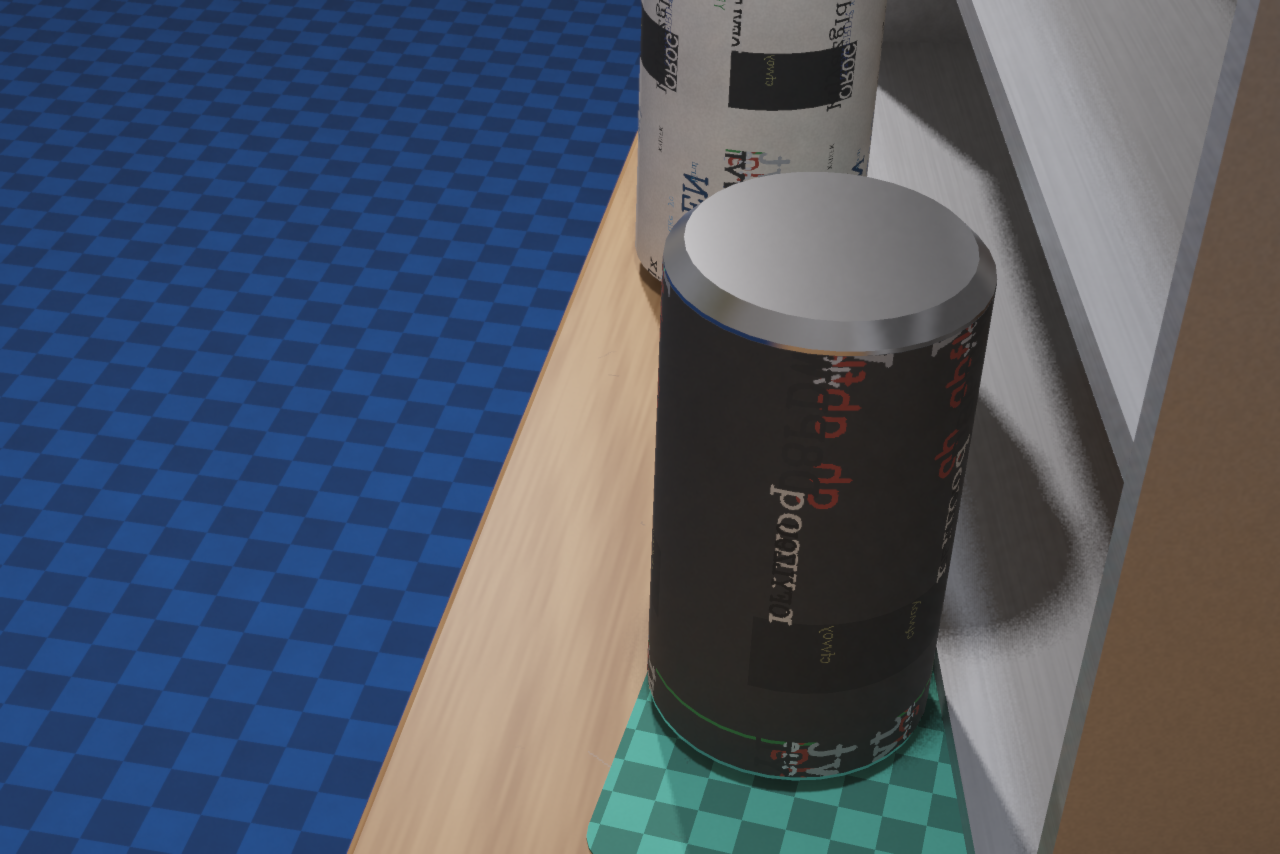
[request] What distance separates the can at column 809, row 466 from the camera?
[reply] 0.343 m.
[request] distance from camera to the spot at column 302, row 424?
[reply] 1.899 m.
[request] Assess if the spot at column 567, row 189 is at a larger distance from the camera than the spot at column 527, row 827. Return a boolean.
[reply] True
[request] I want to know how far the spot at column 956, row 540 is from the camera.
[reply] 0.458 m.
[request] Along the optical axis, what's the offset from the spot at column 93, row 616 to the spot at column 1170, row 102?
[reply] -1.289 m.
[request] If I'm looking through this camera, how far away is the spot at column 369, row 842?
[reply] 0.383 m.
